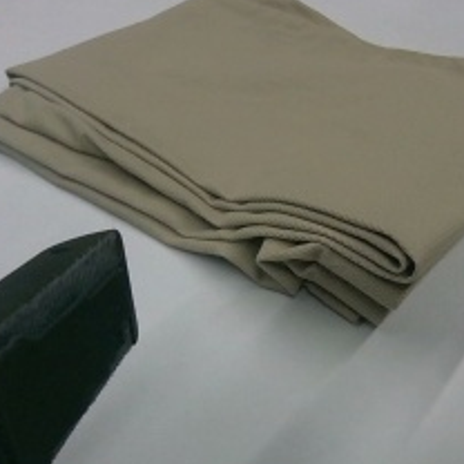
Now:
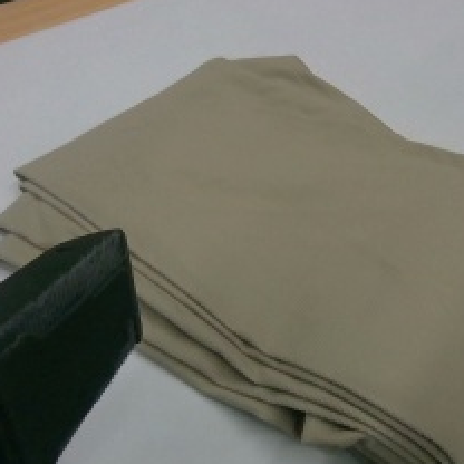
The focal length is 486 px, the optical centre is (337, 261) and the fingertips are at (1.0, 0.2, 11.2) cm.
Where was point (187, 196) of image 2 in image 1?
[171, 89]
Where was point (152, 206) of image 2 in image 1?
[137, 96]
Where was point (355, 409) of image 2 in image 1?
[312, 223]
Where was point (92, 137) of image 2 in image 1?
[86, 48]
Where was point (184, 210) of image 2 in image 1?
[166, 99]
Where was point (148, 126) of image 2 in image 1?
[140, 40]
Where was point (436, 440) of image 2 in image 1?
[386, 232]
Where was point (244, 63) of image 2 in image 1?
out of view
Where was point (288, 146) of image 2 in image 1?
[272, 54]
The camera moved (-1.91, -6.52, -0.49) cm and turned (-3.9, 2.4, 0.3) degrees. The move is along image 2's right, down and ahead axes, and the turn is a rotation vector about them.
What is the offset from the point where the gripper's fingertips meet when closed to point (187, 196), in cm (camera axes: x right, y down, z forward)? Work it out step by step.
Same point in image 1: (171, 89)
Lens distortion: small
With the camera's turn undone = (171, 89) rotated by (3.9, -2.4, -0.3) degrees = (142, 49)
Parallax in y = 49 - 196 = -147 px
Pixels from centre = 49 - 261 = -212 px
Depth = (focal length * move down - pixels from centre * move ahead) / parallax = (486 * (-6.52) - (-212) * (-0.49)) / (-147) = (-3168.72 - 103.88) / (-147) = -3272.6 / (-147) = 22.3 cm
Right of the camera = (x - centre x) * depth / focal length = (187 - 337) * 22.3 / 486 = -6.9 cm
Down from the camera = (y - centre y) * depth / focal length = (196 - 261) * 22.3 / 486 = -3.0 cm
From the fingertips = (right, down, depth) - fingertips = (-6.9, -3.0, 22.3) - (1.0, 0.2, 11.2) = (-7.9, -3.2, 11.1) cm
Is that point where the fingertips would close? no
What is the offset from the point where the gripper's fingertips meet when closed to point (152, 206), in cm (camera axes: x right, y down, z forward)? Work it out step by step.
Same point in image 1: (137, 96)
Lens distortion: small
With the camera's turn undone = (137, 96) rotated by (3.9, -2.4, -0.3) degrees = (106, 56)
Parallax in y = 56 - 206 = -150 px
Pixels from centre = 56 - 261 = -205 px
Depth = (focal length * move down - pixels from centre * move ahead) / parallax = (486 * (-6.52) - (-205) * (-0.49)) / (-150) = (-3168.72 - 100.45) / (-150) = -3269.17 / (-150) = 21.8 cm
Right of the camera = (x - centre x) * depth / focal length = (152 - 337) * 21.8 / 486 = -8.3 cm
Down from the camera = (y - centre y) * depth / focal length = (206 - 261) * 21.8 / 486 = -2.5 cm
From the fingertips = (right, down, depth) - fingertips = (-8.3, -2.5, 21.8) - (1.0, 0.2, 11.2) = (-9.3, -2.7, 10.6) cm
Is that point where the fingertips would close? no
